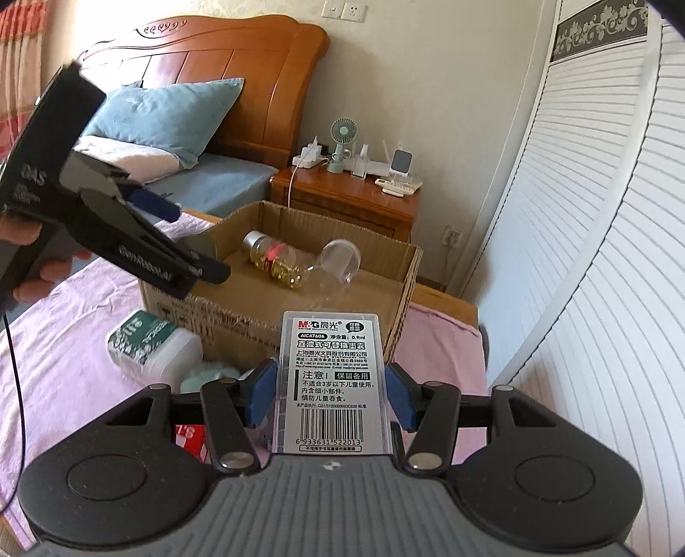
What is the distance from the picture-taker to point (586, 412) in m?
0.32

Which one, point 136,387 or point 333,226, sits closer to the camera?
point 136,387

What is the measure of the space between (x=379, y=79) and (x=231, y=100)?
577mm

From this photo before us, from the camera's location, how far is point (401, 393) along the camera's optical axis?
107 mm

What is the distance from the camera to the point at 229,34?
96.2cm

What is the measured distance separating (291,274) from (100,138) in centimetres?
115.3

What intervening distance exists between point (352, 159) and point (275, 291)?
0.92 m

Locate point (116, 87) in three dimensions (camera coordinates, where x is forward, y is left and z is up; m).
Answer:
(1.135, 1.151, 1.102)

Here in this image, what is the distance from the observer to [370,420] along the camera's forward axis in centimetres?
11.4

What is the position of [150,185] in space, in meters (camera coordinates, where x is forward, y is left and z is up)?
(0.820, 0.553, 0.331)

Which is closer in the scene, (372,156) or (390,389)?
(390,389)

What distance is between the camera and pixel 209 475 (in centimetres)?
5.1

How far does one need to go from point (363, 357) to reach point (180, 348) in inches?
7.56

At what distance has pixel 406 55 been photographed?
0.95 meters

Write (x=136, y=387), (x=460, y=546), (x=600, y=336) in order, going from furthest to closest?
(x=600, y=336) → (x=136, y=387) → (x=460, y=546)

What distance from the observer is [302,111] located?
1.05 meters

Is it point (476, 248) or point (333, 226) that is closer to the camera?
point (333, 226)

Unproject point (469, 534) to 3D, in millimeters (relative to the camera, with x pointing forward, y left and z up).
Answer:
(36, -21, -37)

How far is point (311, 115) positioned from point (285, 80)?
0.685 ft

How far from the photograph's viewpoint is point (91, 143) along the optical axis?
2.653 feet

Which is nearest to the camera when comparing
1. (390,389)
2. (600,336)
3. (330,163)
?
(390,389)

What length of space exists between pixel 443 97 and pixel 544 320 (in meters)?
0.94

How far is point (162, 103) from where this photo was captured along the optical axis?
914mm
